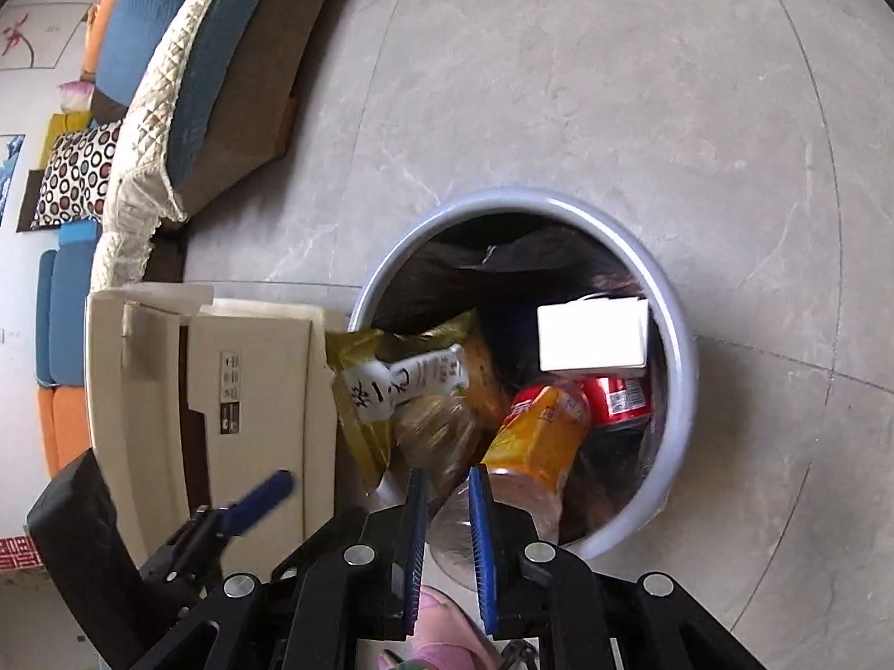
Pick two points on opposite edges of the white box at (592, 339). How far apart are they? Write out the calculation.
Actual size ≈ 4.4 cm
Edges: (592, 298), (592, 374)
Size in pixels = 374 - 298 = 76 px
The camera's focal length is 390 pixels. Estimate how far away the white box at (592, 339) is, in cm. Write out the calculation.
Distance = focal length × actual size / size in pixels = 390 × 4.4 / 76 = 22.6 cm
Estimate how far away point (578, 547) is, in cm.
20.1
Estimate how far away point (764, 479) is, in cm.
31.2
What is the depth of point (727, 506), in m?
0.34
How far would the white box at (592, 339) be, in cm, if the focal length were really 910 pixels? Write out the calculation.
Distance = focal length × actual size / size in pixels = 910 × 4.4 / 76 = 52.7 cm
